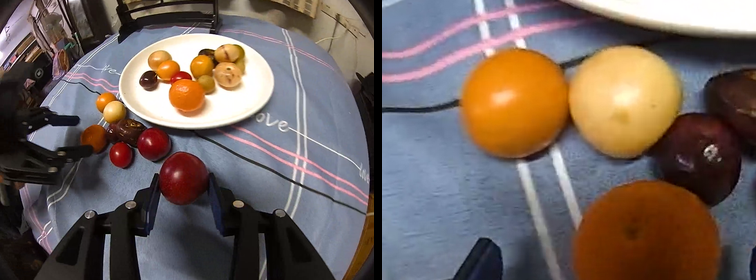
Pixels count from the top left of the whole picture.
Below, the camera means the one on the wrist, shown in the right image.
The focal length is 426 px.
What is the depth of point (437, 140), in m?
0.15
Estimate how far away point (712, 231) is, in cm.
12.0
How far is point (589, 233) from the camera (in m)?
0.12
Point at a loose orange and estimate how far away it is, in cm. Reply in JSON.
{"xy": [645, 250], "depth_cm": 11.2}
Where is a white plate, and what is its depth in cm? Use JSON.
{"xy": [693, 5], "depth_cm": 17.3}
